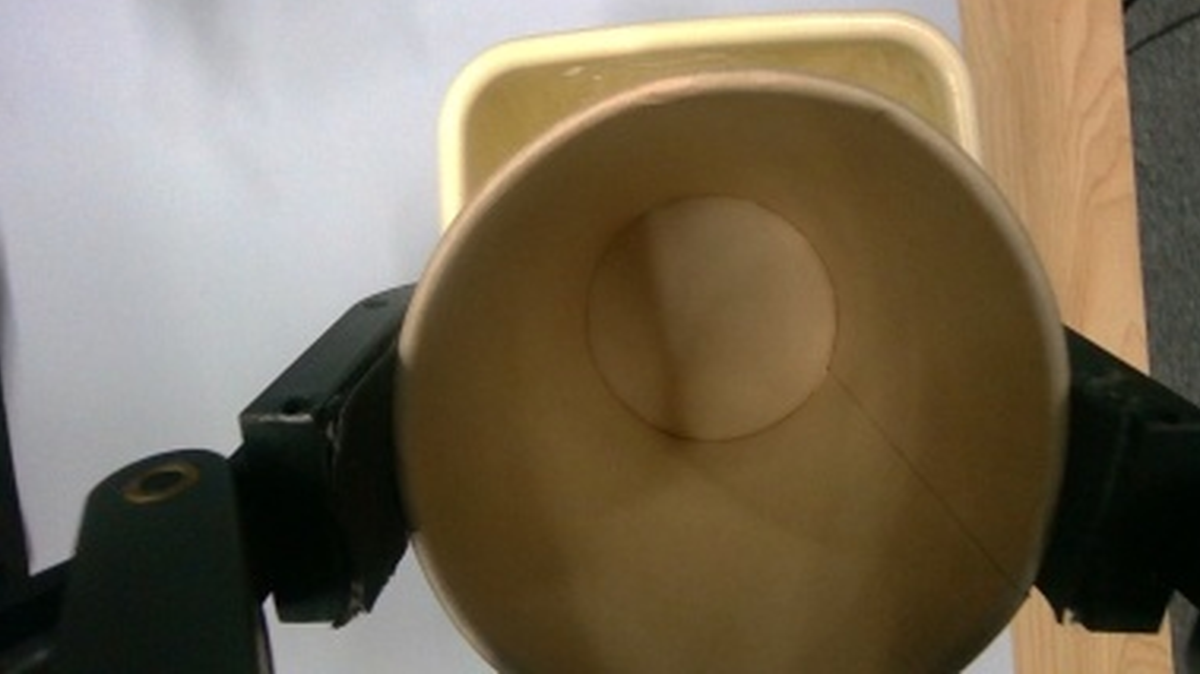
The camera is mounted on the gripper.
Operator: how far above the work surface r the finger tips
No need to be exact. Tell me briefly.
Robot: The tips are 0.25 meters up.
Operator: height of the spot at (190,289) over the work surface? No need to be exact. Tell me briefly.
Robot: Its height is 0.00 meters.
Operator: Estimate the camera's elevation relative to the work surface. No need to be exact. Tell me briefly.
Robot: It's 0.36 meters up.
